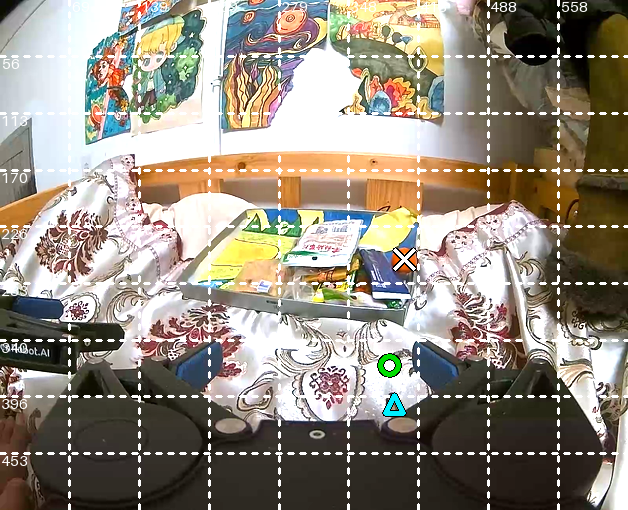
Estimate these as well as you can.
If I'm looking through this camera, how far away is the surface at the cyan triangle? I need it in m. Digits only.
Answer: 0.212
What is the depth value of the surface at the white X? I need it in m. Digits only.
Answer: 0.369
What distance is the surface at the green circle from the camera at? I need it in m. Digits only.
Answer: 0.246
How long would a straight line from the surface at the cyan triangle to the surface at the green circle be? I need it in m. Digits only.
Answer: 0.041
